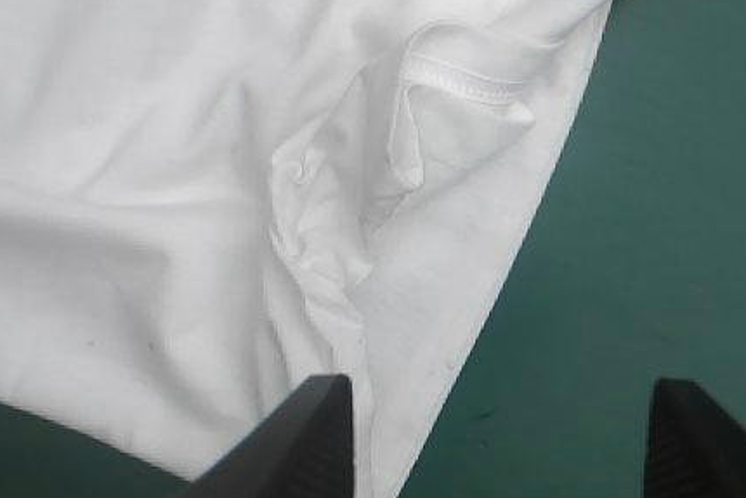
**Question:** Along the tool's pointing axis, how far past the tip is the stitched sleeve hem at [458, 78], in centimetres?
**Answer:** 16.5 centimetres

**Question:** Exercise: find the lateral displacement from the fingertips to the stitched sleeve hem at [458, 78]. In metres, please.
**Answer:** left by 0.013 metres

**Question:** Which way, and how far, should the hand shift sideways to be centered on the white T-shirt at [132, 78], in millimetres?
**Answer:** left by 121 millimetres

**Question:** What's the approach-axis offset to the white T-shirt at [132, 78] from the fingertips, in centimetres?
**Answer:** 17.8 centimetres

